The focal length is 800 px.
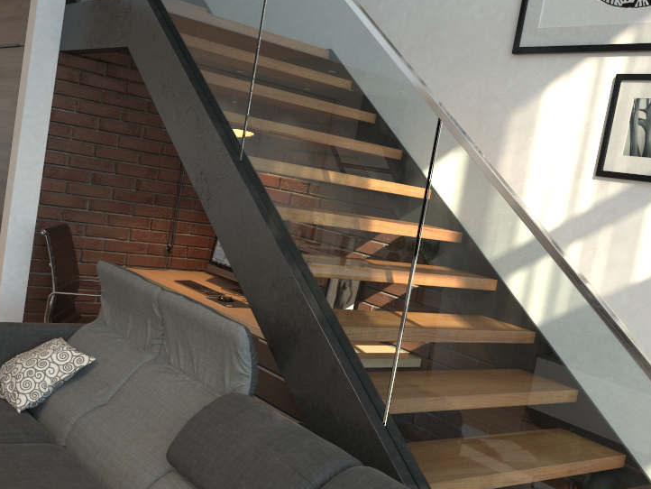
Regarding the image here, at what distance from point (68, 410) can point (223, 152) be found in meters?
1.19

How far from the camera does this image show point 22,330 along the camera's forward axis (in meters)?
3.56

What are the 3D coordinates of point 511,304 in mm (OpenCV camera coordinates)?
(486, 157, 2084)

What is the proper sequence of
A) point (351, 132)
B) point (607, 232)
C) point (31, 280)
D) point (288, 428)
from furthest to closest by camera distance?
point (31, 280) > point (607, 232) > point (351, 132) > point (288, 428)

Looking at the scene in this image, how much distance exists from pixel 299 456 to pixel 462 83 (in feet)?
7.28

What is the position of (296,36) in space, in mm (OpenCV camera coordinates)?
(-107, -759, 2945)

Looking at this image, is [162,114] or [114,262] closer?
[162,114]

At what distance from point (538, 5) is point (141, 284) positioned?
6.87ft

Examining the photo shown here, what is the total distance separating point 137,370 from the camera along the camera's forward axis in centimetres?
320

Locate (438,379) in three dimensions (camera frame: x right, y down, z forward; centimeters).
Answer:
(32, 38, 226)

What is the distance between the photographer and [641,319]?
303cm

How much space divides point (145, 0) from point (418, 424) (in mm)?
2568

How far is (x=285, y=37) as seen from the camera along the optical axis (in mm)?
2999

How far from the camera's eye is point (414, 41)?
4135 millimetres

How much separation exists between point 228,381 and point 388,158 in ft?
3.21

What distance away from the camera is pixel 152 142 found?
5195 millimetres

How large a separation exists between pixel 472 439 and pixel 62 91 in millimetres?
3598

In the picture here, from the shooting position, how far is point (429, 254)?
2.33 metres

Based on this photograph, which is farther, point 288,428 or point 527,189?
point 527,189

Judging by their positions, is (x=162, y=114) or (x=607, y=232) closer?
(x=607, y=232)

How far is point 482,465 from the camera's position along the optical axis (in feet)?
6.92

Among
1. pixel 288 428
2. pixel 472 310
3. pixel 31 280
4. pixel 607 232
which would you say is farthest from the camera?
pixel 31 280

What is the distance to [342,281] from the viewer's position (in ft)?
8.61
